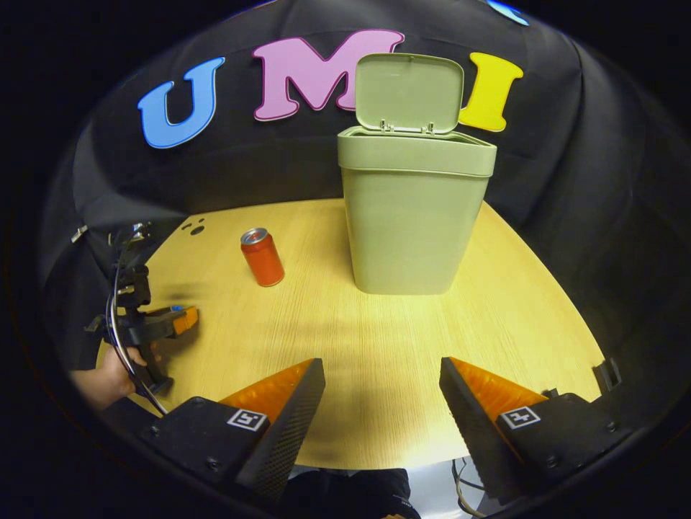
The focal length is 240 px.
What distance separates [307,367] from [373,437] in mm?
194

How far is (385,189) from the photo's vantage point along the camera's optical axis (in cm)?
26.0

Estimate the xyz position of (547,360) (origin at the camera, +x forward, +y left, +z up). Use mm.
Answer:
(229, -315, -185)

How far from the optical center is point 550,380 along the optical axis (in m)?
0.200

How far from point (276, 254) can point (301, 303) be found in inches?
4.46

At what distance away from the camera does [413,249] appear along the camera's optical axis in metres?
0.317

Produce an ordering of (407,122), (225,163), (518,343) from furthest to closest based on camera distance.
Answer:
(225,163), (407,122), (518,343)

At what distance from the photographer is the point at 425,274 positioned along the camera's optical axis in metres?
0.348

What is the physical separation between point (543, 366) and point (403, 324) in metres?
0.253

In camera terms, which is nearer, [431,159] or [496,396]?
[496,396]

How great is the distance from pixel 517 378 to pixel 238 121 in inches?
32.90

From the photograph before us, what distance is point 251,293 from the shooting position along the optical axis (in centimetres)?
42.7

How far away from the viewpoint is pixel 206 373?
11.26 inches

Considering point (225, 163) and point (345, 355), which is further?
point (225, 163)

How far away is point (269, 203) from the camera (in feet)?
2.349

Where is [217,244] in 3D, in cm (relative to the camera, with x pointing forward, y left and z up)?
(58.5, 36.4, 4.9)

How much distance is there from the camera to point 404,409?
23.2cm

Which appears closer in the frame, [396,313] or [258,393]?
[258,393]

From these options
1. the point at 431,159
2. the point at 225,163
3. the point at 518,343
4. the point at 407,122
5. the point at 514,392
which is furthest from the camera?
the point at 225,163

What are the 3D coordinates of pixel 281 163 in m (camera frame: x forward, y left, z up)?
(0.584, 0.186, 0.302)

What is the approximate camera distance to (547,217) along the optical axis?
1.874 feet

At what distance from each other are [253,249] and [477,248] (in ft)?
1.535

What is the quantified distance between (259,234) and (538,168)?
2.687ft
